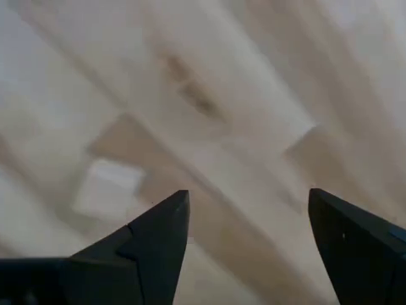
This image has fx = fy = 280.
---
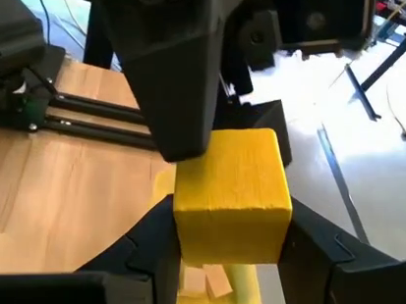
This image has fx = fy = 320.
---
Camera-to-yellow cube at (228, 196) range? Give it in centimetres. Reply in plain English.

The range from the camera to the yellow cube at (228, 196) is 9 centimeters.

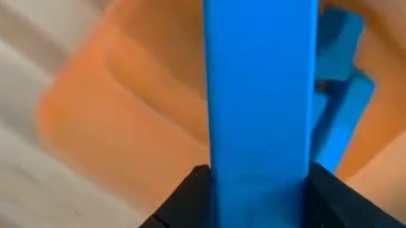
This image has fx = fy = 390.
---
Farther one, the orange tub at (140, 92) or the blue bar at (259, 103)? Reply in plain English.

Comparing how far the orange tub at (140, 92) and the blue bar at (259, 103) are from the camera, the farther is the orange tub.

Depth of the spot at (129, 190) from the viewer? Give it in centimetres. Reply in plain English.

The spot at (129, 190) is at a depth of 24 centimeters.

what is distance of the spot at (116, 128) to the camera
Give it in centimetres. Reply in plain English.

The depth at the spot at (116, 128) is 22 centimeters.

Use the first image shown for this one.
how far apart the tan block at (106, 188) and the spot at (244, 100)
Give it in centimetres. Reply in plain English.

The distance separating the tan block at (106, 188) and the spot at (244, 100) is roughly 11 centimeters.

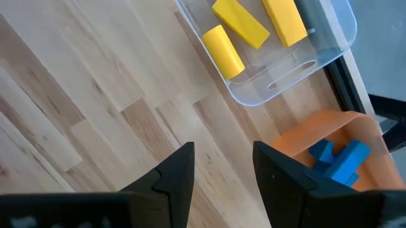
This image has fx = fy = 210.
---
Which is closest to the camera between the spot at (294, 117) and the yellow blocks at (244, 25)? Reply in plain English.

Of the spot at (294, 117) and the yellow blocks at (244, 25), the one in front from the camera's view is the yellow blocks at (244, 25).

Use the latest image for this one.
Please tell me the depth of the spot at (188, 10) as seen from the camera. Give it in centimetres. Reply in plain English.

Relative to the camera, the spot at (188, 10) sits at a depth of 26 centimeters.

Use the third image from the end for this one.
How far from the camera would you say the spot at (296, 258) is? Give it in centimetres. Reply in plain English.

The spot at (296, 258) appears at a camera distance of 8 centimeters.

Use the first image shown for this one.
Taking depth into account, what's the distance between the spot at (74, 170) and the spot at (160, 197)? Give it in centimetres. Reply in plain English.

Measured point to point, the spot at (74, 170) and the spot at (160, 197) are 6 centimeters apart.

